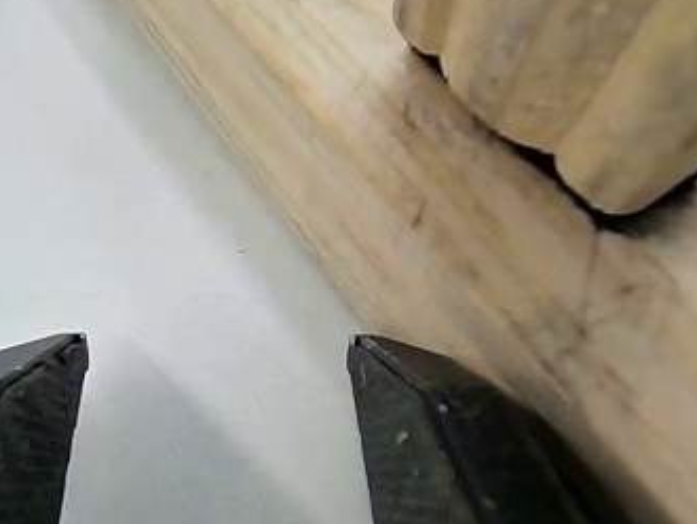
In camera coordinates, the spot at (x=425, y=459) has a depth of 67 mm.
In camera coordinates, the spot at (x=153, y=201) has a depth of 130 mm.
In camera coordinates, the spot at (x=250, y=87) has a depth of 106 mm.
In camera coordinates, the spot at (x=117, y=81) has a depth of 148 mm.
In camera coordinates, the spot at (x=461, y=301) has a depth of 82 mm.
